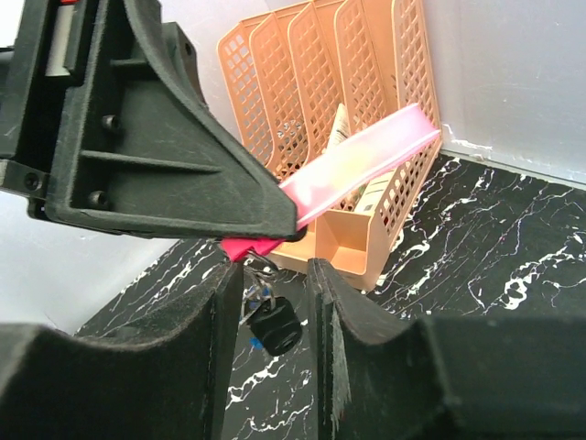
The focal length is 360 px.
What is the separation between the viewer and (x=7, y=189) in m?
0.112

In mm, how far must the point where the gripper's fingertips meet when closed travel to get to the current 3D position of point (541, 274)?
398

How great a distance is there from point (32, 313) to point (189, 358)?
79.4 cm

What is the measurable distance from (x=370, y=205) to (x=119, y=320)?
1.649 ft

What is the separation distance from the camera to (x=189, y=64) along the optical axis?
6.64 inches

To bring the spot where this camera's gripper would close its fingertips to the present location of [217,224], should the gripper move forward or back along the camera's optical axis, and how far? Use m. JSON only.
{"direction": "back", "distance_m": 0.022}

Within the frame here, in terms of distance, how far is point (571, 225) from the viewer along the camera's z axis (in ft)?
1.430

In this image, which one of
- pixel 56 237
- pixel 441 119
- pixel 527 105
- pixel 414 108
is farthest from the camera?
pixel 56 237

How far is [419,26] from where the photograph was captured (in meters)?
0.484

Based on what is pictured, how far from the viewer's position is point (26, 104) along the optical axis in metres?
0.121

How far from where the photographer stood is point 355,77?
1.732 ft

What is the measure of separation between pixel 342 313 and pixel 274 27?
0.621 meters

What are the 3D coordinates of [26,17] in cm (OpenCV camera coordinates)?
(-9.6, -7.3, 12.8)

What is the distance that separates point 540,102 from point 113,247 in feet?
2.485

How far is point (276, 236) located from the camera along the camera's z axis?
12.7 centimetres

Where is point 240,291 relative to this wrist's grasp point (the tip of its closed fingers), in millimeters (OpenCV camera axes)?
(-12, 9, -14)

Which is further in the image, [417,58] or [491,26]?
[417,58]

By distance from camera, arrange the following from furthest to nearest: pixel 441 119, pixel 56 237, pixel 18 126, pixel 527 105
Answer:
pixel 56 237 > pixel 441 119 > pixel 527 105 > pixel 18 126

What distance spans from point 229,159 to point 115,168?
1.69 inches

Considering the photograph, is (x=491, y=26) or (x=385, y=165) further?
(x=491, y=26)

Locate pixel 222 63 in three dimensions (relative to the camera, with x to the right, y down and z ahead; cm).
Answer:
(-12.4, -27.9, 62.8)

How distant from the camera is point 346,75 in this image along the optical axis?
20.07 inches

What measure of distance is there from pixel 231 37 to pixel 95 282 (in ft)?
1.782

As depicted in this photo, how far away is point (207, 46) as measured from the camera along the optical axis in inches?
26.88

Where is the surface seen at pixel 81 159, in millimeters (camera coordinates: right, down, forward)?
(-74, -22, 124)

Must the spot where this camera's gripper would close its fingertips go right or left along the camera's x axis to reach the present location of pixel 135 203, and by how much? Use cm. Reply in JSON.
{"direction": "left", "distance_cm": 5.1}

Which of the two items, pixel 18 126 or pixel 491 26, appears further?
pixel 491 26
